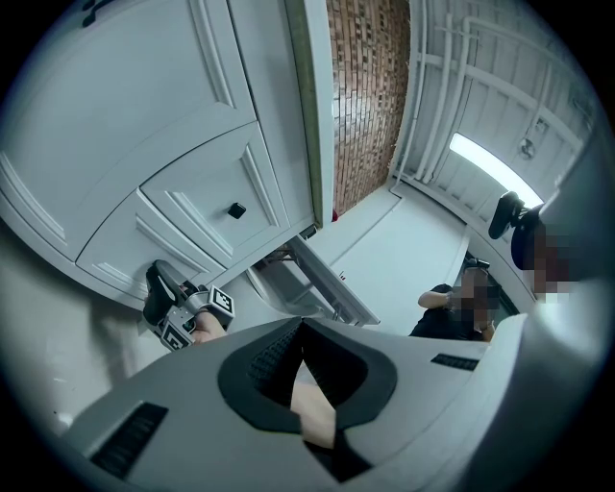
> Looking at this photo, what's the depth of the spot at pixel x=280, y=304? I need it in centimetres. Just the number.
69.2
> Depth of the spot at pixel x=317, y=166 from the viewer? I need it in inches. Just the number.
12.3
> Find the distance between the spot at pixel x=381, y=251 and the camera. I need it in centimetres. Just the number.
123.4
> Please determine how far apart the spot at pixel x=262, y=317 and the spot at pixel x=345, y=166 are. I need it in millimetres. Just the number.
1168
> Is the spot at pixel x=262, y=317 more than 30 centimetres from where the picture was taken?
Yes
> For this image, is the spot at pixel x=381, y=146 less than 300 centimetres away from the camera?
Yes
